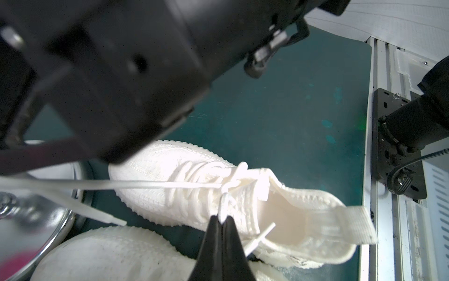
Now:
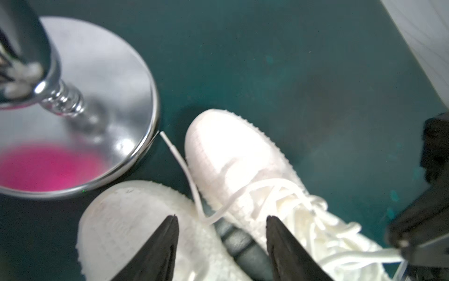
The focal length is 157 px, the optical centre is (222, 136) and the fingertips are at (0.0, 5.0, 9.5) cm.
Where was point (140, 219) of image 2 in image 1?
[78, 261]
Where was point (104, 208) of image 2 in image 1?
[44, 268]
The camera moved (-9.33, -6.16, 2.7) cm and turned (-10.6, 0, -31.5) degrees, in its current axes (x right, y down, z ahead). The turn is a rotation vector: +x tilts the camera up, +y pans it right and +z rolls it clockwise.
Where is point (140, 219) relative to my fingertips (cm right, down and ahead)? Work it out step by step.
In image 1: (78, 261)
Lens distortion: small
With the camera's turn undone = (78, 261) rotated by (10.6, 0, 31.5) degrees = (55, 138)
Shift in x = 55 - 140 = -85 px
Pixels from centre = 55 - 222 = -167 px
Depth = (focal length × move right - pixels from centre × move ahead) / shift = (157 × (-9.33) - (-167) × 2.7) / (-85) = (-1464.81 - (-450.9)) / (-85) = -1013.91 / (-85) = 11.9 cm
Right of the camera ≈ -6.2 cm
Down from the camera ≈ 5.9 cm
From the fingertips = (right, down, depth) - fingertips = (-6.2, 5.9, 11.9) - (0.0, 5.0, 9.5) = (-6.2, 0.9, 2.4) cm
Would closing now pinch that exact spot? no
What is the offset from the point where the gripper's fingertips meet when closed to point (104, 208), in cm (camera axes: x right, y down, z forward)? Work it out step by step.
In image 1: (44, 268)
Lens distortion: small
With the camera's turn undone = (44, 268) rotated by (10.6, 0, 31.5) degrees = (24, 127)
Shift in y = 127 - 208 = -81 px
Pixels from centre = 127 - 136 = -9 px
Depth = (focal length × move down - pixels from centre × move ahead) / shift = (157 × (-6.16) - (-9) × 2.7) / (-81) = (-967.12 - (-24.3)) / (-81) = -942.82 / (-81) = 11.6 cm
Right of the camera ≈ -8.7 cm
Down from the camera ≈ 5.0 cm
From the fingertips = (right, down, depth) - fingertips = (-8.7, 5.0, 11.6) - (0.0, 5.0, 9.5) = (-8.7, 0.0, 2.1) cm
Would closing now pinch that exact spot? no
